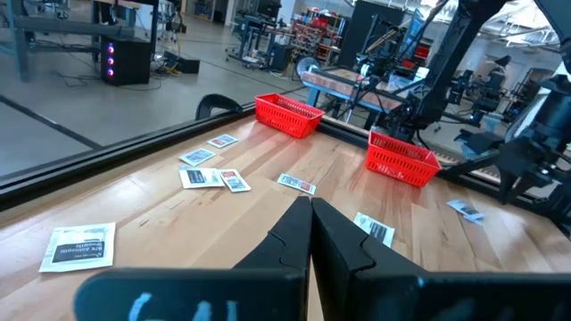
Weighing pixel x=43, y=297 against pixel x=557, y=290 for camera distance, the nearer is pixel x=557, y=290.
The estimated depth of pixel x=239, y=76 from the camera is 160.2 in.
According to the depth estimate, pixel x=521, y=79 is 124.2 in from the camera.
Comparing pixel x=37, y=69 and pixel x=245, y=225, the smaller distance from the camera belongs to pixel x=245, y=225.
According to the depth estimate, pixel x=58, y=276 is 9.1 in from the camera.
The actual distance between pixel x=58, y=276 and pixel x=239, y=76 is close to 161.1 in.
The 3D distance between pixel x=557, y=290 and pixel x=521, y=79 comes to 162.8 in.
